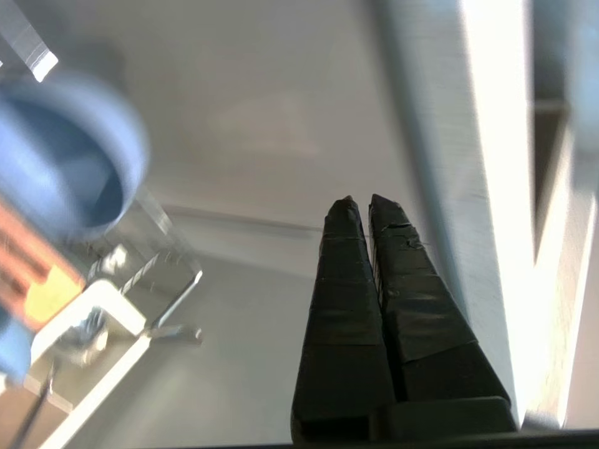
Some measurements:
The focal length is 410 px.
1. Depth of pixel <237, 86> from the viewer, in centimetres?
About 32.9 centimetres
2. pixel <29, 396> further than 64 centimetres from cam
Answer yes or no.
No
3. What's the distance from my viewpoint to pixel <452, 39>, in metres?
About 0.214 metres
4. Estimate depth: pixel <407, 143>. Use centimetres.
About 27.6 centimetres
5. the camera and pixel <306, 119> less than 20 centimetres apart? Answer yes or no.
No
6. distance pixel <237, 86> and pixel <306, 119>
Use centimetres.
About 6.3 centimetres
